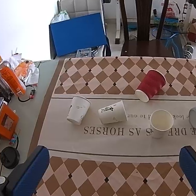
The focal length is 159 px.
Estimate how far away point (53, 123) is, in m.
0.588
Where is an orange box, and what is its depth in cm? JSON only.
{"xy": [5, 122], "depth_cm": 51.8}
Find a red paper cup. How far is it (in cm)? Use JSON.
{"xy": [150, 85], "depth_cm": 58.0}
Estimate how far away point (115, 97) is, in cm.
63.8
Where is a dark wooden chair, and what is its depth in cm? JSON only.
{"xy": [144, 21], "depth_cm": 126.4}
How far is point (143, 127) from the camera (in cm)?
55.6
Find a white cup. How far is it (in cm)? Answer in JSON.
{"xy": [78, 109], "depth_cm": 55.0}
